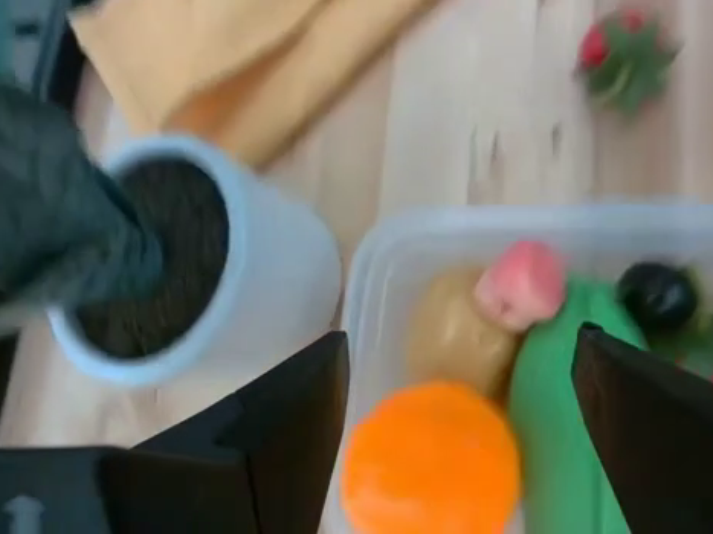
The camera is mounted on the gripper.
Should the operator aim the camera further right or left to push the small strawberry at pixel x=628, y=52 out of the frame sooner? left
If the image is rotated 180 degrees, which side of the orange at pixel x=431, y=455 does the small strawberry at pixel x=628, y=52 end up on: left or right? left
